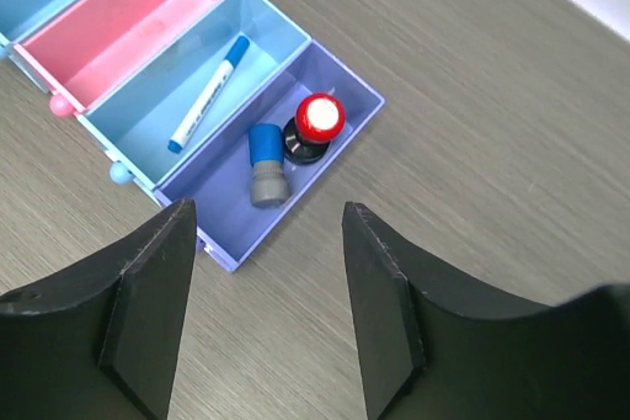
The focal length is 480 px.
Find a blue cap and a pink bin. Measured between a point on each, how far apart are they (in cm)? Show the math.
Blue cap: pixel (265, 136), depth ~ 38.4 cm
Pink bin: pixel (133, 15), depth ~ 42.4 cm
Gap across the image ~ 15.9 cm
Depth gap = 42.4 - 38.4 = 4.0 cm
Straight-line distance = sqrt(gap across the image**2 + depth gap**2) = sqrt(15.9**2 + 4.0**2) = 16.4 cm
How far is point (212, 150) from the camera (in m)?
0.36
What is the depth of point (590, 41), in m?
0.48
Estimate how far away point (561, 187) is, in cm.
42.9
